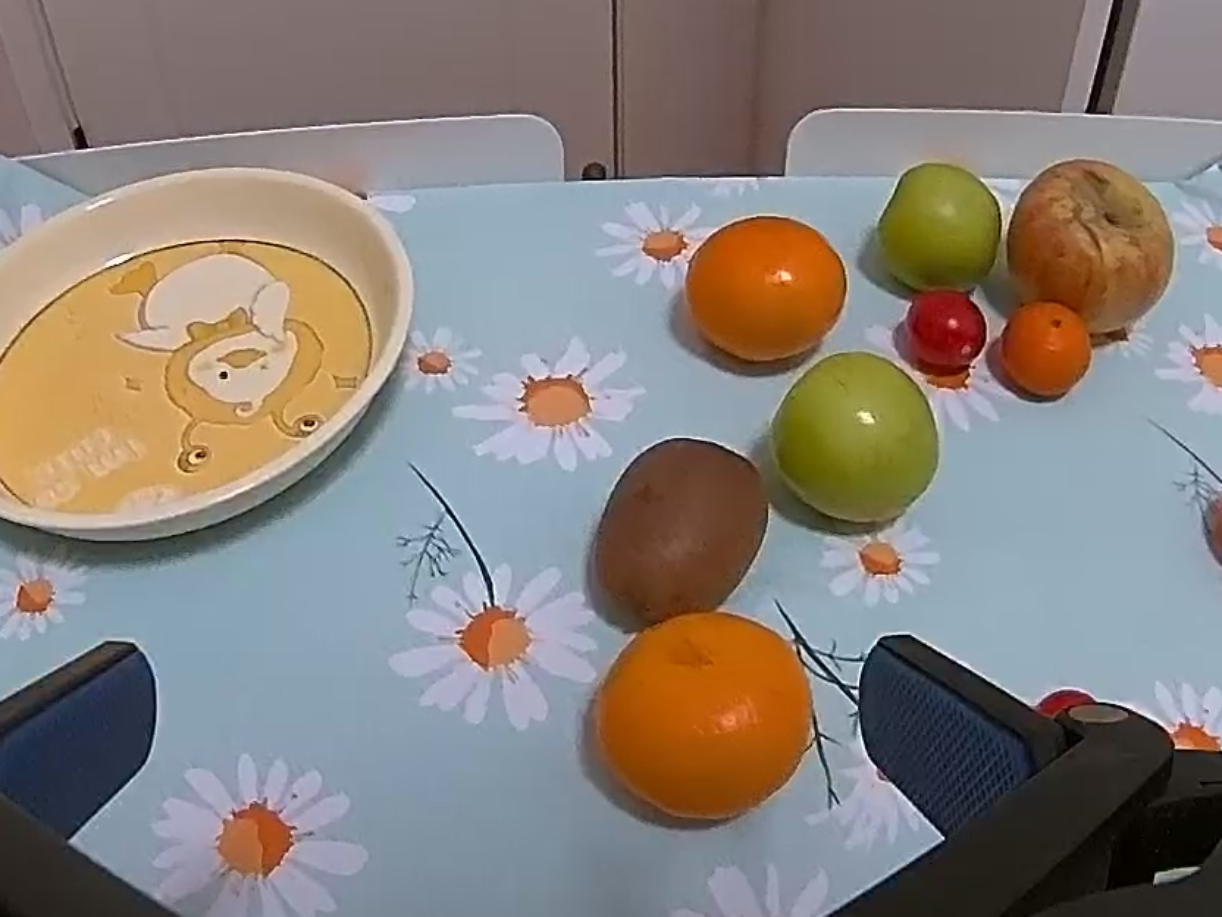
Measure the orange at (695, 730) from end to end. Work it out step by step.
Actual size ~ 5.6 cm
Edge pixels: (653, 807), (755, 623)
Size in the image = sqrt((755 - 653)**2 + (807 - 623)**2) = 210 px
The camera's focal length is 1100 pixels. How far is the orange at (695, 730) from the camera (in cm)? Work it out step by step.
Distance = focal length * actual size / size in the image = 1100 * 5.6 / 210 = 29.3 cm
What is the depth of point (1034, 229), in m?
0.392
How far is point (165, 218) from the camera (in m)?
0.473
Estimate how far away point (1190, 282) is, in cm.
43.7
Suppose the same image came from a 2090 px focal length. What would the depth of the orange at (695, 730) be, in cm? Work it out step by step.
Distance = focal length * actual size / size in the image = 2090 * 5.6 / 210 = 55.7 cm
